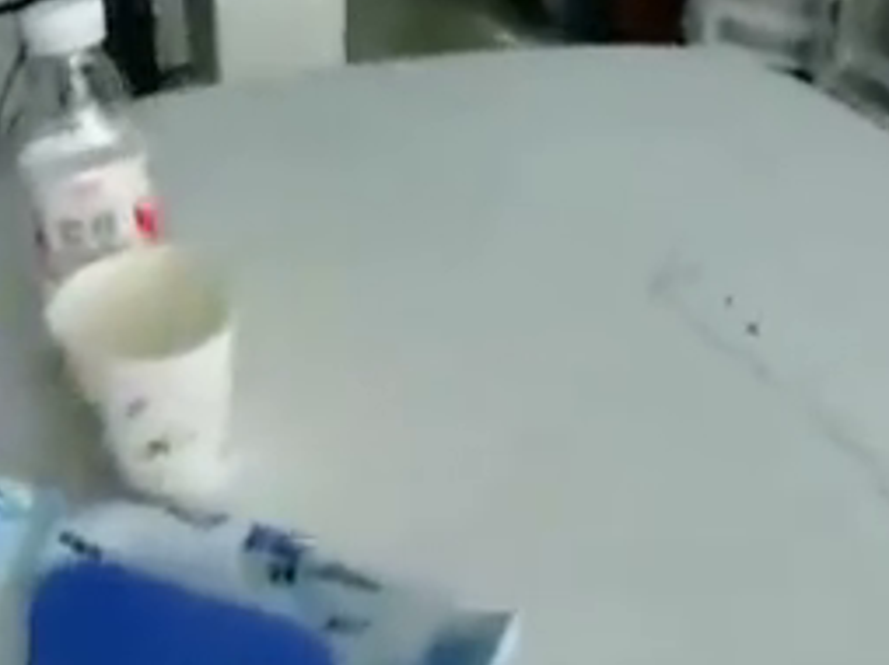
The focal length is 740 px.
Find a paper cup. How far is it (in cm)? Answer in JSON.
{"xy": [141, 320], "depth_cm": 28.8}
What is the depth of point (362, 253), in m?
0.431
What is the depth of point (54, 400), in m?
0.329
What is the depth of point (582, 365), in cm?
36.0
